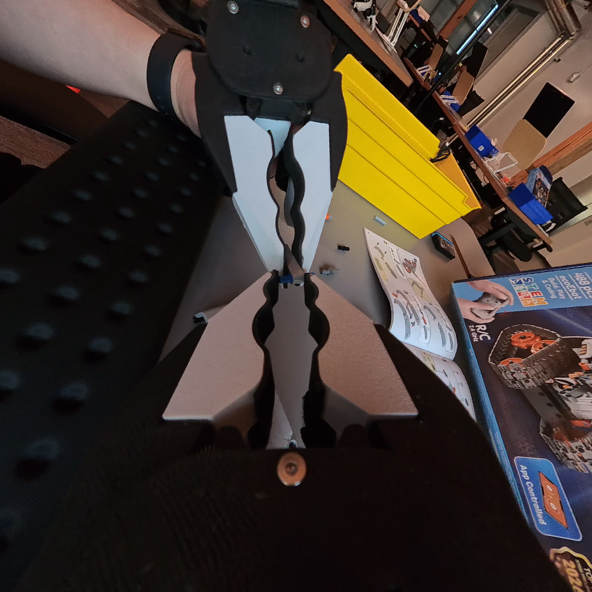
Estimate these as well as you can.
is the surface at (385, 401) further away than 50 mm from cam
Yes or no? Yes
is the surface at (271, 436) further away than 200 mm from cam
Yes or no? No
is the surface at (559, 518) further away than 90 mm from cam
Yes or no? Yes
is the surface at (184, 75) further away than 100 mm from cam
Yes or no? Yes
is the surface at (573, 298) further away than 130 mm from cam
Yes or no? Yes
